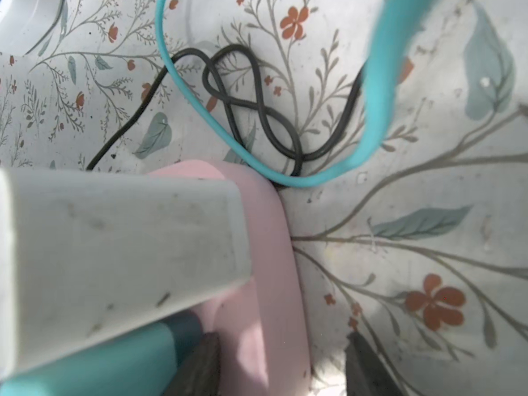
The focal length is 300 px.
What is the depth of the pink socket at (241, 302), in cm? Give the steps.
Actual size ≈ 3.6 cm
Edges: (196, 313), (301, 289)
Size in pixels = √((301 - 196)² + (313 - 289)²) = 108 px
Distance from the camera = focal length × actual size / size in pixels = 300 × 3.6 / 108 = 10.0 cm
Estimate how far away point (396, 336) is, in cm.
9.7
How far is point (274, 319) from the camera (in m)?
0.10
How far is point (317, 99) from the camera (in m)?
0.12
